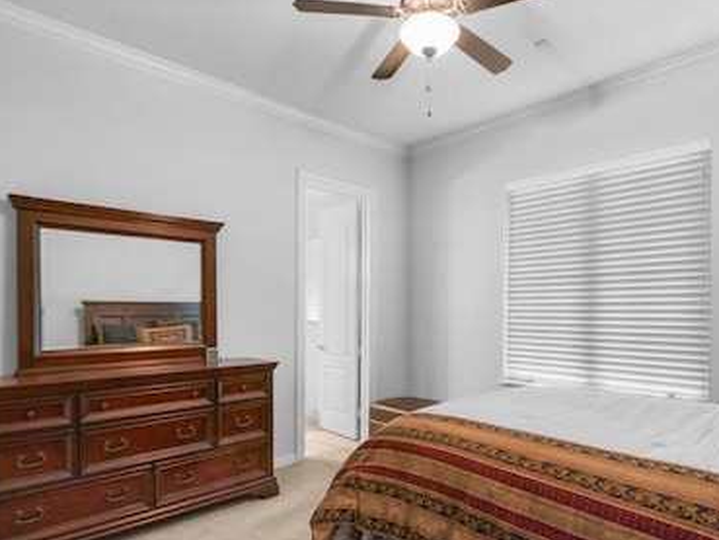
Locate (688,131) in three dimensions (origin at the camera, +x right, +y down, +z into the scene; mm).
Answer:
(2119, -890, 3015)

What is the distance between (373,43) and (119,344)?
2.38 meters

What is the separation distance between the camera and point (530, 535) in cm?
160

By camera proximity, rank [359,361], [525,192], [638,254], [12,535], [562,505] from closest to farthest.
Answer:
[562,505] < [12,535] < [638,254] < [525,192] < [359,361]

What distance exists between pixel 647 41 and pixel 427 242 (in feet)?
8.32

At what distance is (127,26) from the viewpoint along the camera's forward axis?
303 centimetres

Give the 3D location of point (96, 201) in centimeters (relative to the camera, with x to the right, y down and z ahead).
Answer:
(-157, -43, 331)

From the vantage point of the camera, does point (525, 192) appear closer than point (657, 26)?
No

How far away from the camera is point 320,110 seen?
4.15 metres

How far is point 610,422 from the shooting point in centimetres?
215

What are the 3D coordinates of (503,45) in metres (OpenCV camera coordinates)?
(0.89, -1.37, 2.98)

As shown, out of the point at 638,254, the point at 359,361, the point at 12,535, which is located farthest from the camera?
the point at 359,361

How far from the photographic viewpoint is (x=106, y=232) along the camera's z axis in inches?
130

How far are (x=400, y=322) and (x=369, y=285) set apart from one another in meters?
0.53

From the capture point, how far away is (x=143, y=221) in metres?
3.39

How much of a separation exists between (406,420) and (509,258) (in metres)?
2.26

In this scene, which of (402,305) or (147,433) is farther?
(402,305)

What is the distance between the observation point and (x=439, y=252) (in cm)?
474

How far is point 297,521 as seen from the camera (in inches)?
122

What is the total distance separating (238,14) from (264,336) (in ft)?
7.36

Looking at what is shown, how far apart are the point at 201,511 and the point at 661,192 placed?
11.7 feet

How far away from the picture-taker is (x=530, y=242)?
4015 millimetres

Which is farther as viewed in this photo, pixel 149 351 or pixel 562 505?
pixel 149 351
